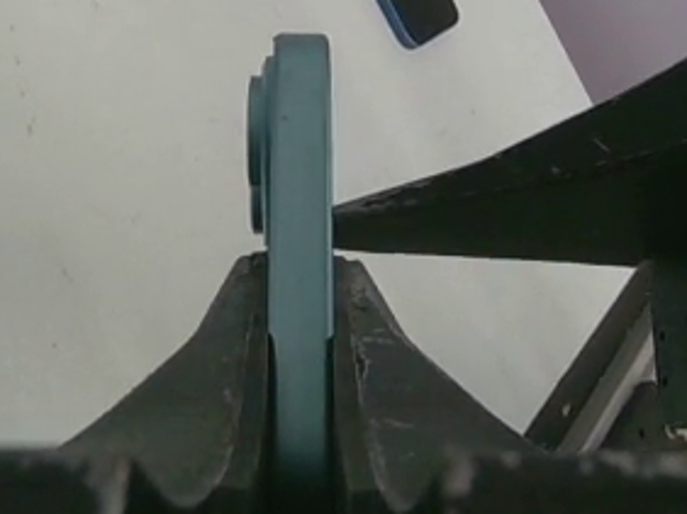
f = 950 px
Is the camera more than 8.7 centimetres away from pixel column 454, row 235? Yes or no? Yes.
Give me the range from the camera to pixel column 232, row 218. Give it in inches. 18.3
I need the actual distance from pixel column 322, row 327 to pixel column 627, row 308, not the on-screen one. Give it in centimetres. 65.3
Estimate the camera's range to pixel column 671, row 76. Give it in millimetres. 176
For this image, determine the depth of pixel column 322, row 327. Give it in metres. 0.110
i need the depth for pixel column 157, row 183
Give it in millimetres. 437
